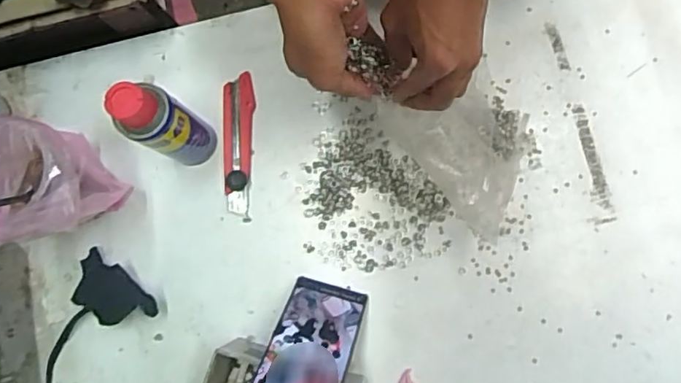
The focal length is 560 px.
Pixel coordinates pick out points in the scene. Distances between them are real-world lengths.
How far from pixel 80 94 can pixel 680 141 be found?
676mm

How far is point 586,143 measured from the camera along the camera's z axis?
23.66 inches

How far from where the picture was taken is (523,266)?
0.594 m

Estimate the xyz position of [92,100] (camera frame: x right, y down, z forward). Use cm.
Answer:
(-28.0, -10.6, 65.3)

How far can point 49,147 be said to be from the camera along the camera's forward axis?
0.495 m

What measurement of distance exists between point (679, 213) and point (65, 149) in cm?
61.2

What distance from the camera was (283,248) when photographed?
2.027 feet

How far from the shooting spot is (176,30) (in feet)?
2.155

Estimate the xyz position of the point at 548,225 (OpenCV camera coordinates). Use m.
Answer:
(0.224, 0.035, 0.600)

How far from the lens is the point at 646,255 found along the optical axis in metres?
0.585

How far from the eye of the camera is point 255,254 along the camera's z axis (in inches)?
24.41

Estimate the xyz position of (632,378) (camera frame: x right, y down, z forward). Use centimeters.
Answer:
(29.8, 18.9, 57.9)

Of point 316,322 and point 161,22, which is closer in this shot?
point 316,322

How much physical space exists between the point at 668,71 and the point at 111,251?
64.7cm

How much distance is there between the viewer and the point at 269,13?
2.136 feet

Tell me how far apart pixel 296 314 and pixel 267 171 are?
0.159 meters

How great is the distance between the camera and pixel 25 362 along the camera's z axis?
24.95 inches

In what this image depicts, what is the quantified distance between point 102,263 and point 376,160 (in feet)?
1.019

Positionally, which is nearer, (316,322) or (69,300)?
(316,322)

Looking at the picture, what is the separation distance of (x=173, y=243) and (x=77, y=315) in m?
0.119
